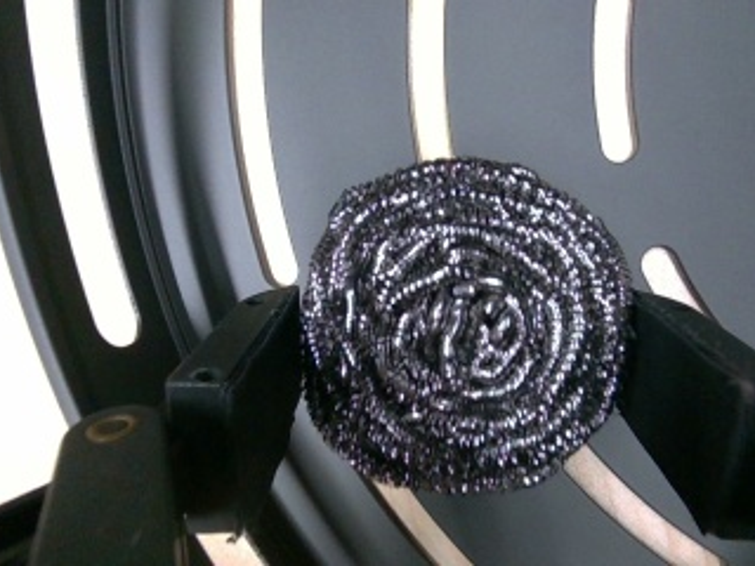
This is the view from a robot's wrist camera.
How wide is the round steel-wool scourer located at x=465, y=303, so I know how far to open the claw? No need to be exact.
around 5 centimeters

